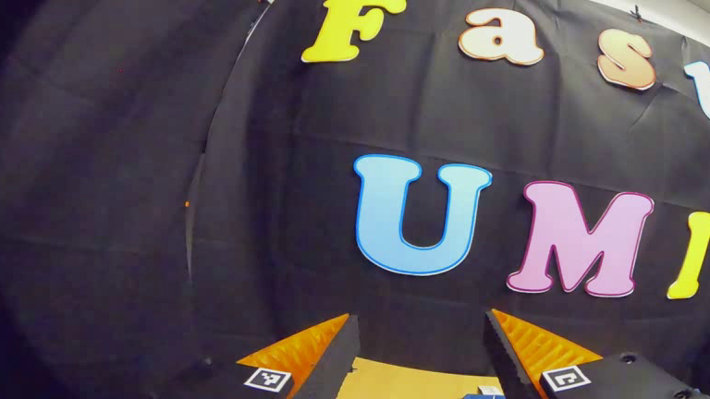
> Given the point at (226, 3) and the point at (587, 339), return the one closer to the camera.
That's the point at (587, 339).
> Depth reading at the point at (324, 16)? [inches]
I'd estimate 30.6 inches.
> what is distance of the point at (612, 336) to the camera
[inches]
Estimated at 19.7 inches.
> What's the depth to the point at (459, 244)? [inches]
It's roughly 25.4 inches from the lens.
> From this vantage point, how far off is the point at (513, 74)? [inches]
23.9 inches, roughly.
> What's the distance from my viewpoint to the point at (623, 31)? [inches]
18.7 inches.
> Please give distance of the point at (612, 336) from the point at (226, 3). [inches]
Around 68.7 inches.
